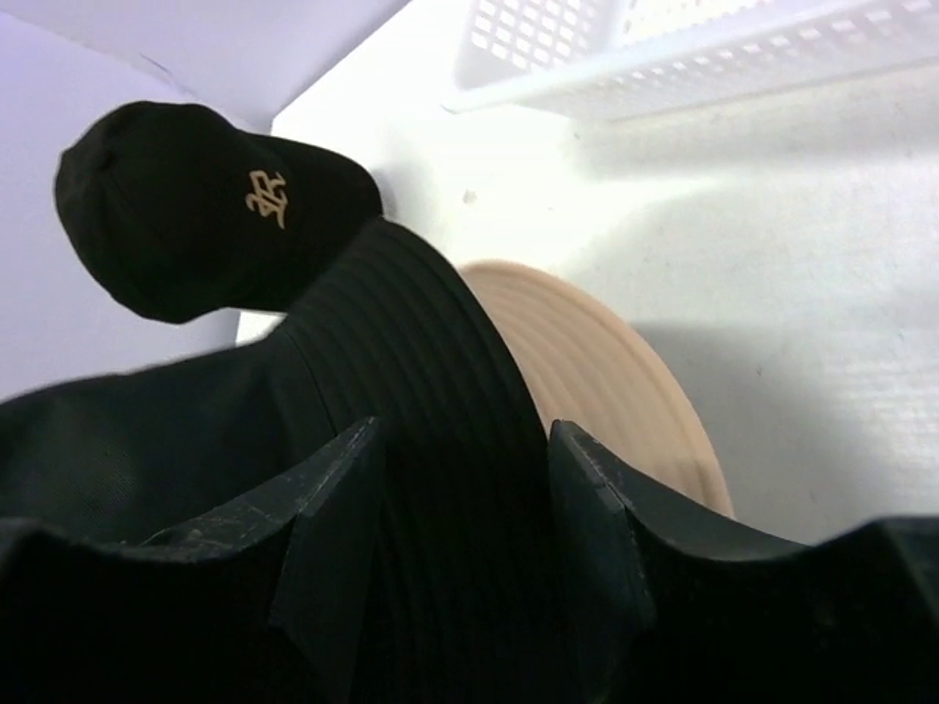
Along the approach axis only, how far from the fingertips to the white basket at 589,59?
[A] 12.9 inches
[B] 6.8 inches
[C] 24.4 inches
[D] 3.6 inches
B
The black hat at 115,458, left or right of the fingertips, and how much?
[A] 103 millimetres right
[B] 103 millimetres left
B
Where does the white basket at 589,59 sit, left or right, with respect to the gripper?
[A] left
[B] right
B
